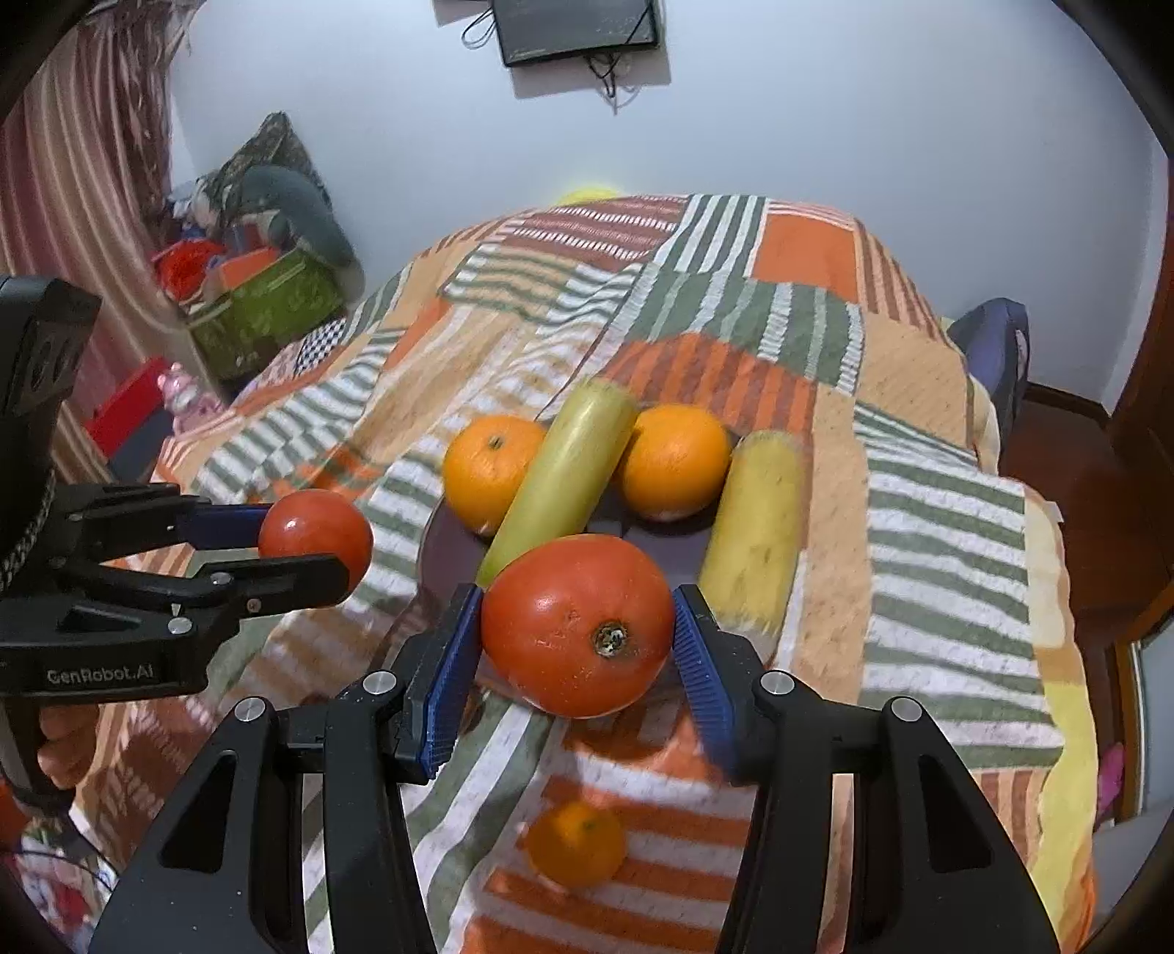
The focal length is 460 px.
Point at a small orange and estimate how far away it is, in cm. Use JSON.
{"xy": [486, 461], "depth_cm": 22.0}
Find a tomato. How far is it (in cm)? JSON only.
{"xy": [577, 621], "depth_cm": 9.7}
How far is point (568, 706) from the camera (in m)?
0.098
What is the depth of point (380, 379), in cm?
35.4
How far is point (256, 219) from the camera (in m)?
1.044
